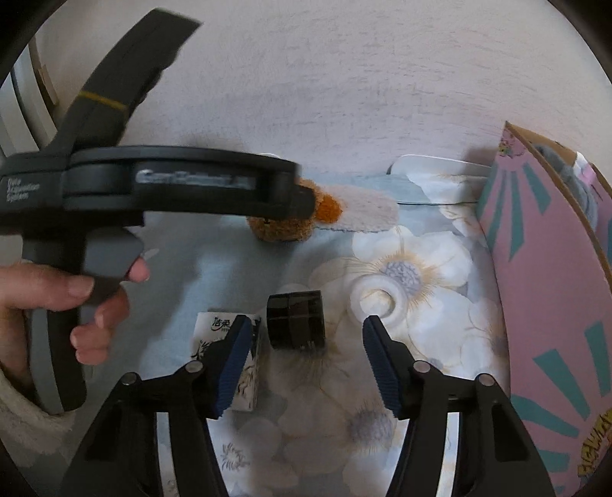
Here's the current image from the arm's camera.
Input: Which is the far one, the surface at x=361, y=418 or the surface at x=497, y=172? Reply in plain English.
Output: Measured from the camera, the farther of the surface at x=361, y=418 and the surface at x=497, y=172 is the surface at x=497, y=172.
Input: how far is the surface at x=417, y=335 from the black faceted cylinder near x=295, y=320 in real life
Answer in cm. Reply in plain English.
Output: The straight-line distance between the black faceted cylinder near x=295, y=320 and the surface at x=417, y=335 is 8.1 centimetres.
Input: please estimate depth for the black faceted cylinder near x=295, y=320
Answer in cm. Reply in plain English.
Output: In camera coordinates, the black faceted cylinder near x=295, y=320 has a depth of 12.6 centimetres.
